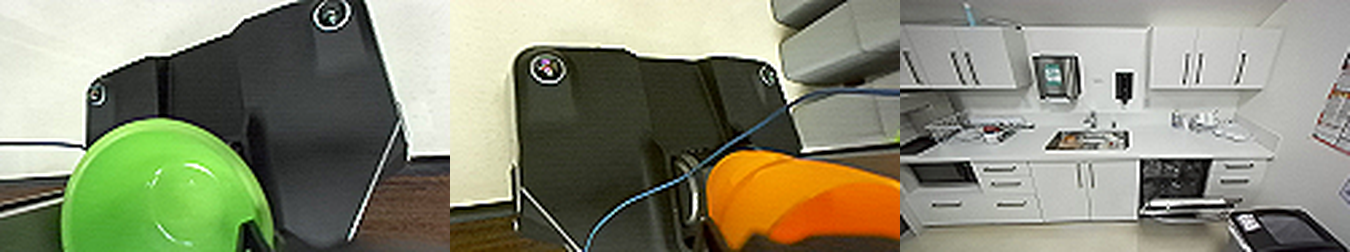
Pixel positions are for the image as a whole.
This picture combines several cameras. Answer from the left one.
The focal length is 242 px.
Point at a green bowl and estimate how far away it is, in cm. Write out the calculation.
Pixel: (161, 191)
Edges: (68, 184), (258, 184)
Size in the image = 258 - 68 = 190 px
Real size ≈ 12.5 cm
Distance from the camera = focal length × real size / size in the image = 242 × 12.5 / 190 = 15.9 cm
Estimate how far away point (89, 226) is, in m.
0.160
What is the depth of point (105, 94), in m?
0.585
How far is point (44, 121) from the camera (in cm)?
105.8
